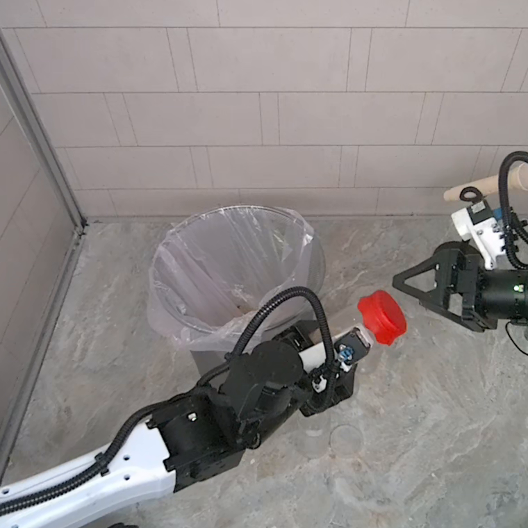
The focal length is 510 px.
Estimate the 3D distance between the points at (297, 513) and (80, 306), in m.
0.599
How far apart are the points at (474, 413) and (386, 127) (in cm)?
59.5
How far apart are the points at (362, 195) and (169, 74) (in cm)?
50.6
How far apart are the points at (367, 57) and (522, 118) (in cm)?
35.6
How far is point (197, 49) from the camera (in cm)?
94.9
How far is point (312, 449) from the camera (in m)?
0.875
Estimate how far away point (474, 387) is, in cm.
95.2
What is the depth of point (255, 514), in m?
0.809
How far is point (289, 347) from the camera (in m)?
0.539
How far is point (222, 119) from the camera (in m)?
1.063
